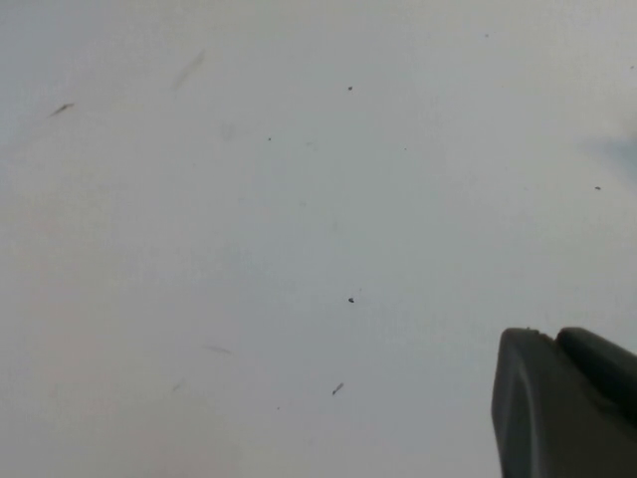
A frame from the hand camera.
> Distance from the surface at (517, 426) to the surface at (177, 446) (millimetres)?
184mm
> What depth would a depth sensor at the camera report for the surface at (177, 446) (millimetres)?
234mm
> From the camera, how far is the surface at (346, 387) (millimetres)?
251mm
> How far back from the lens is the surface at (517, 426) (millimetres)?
76mm
